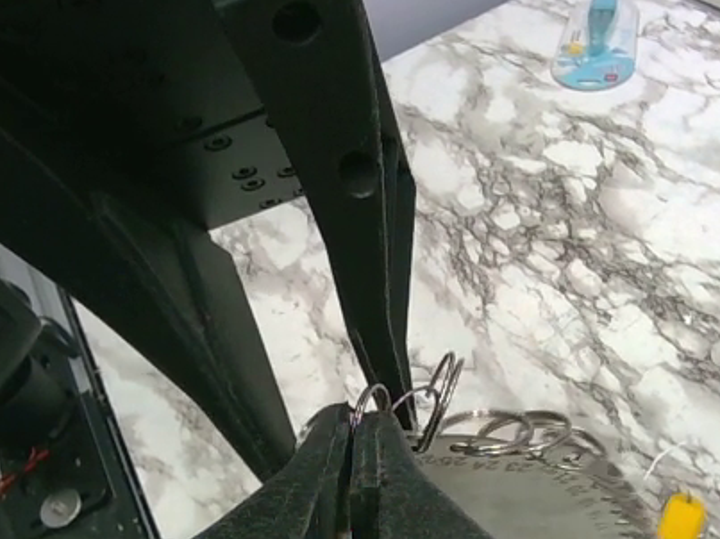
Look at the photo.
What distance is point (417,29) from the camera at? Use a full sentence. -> Seen from the camera, point (417,29) lies at a depth of 33.6 in.
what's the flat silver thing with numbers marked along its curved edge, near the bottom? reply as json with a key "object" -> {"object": "metal disc or plate with a numbered scale"}
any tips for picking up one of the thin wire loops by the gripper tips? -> close the fingertips gently on a part of the loop that sticks up, and lift slowly so it doesn't bend or snag on the others.
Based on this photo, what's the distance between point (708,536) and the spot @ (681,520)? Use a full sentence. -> Measured in 3D, the distance from point (708,536) to the spot @ (681,520) is 0.7 in.
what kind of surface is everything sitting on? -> a white and grey marble-patterned surface
